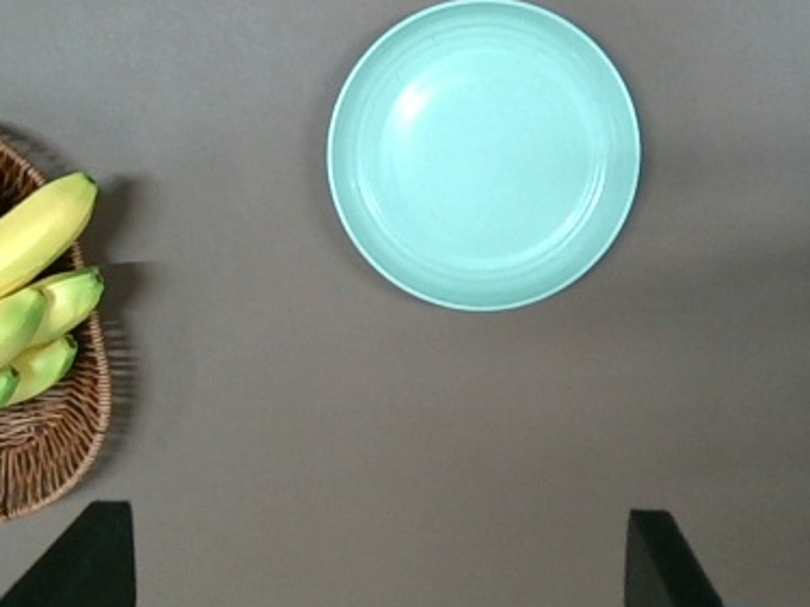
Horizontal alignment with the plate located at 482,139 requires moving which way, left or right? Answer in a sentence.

To bring the tool in line with the plate located at 482,139, nudge it right.

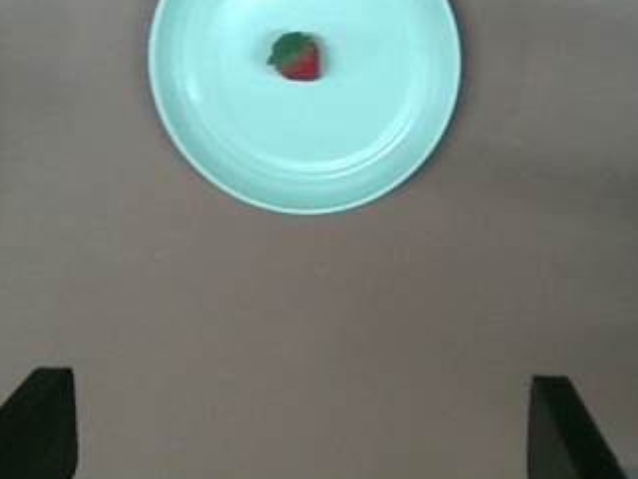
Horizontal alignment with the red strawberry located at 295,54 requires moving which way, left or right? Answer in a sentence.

To bring the tool in line with the red strawberry located at 295,54, nudge it left.

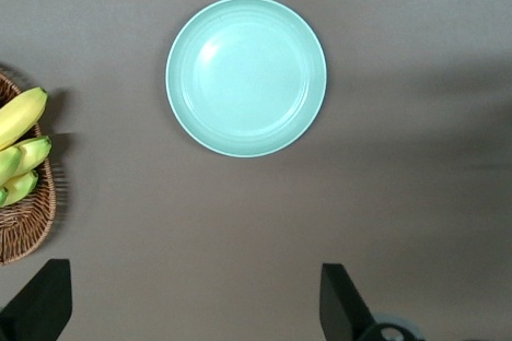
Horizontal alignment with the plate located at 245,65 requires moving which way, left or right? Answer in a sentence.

To bring the tool in line with the plate located at 245,65, nudge it right.

